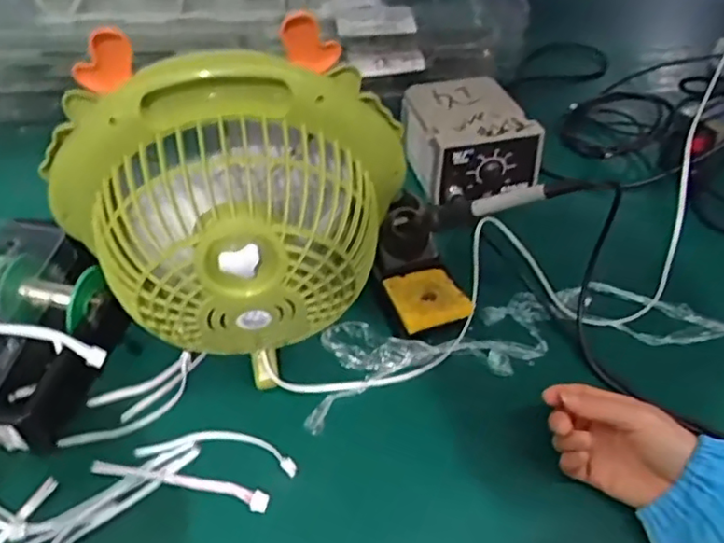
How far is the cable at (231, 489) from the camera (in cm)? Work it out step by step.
Endpoints: (94, 461), (268, 504)
Physical size: about 13.5 cm
Size in the image = sqrt((268 - 94)^2 + (504 - 461)^2) = 179 px
Focal length: about 620 px
Depth = focal length * physical size / size in the image = 620 * 13.5 / 179 = 46.8 cm
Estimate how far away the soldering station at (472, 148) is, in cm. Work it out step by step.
Endpoints: (404, 138), (544, 138)
Physical size: about 15.7 cm
Size in the image = 544 - 404 = 140 px
Depth = focal length * physical size / size in the image = 620 * 15.7 / 140 = 69.5 cm
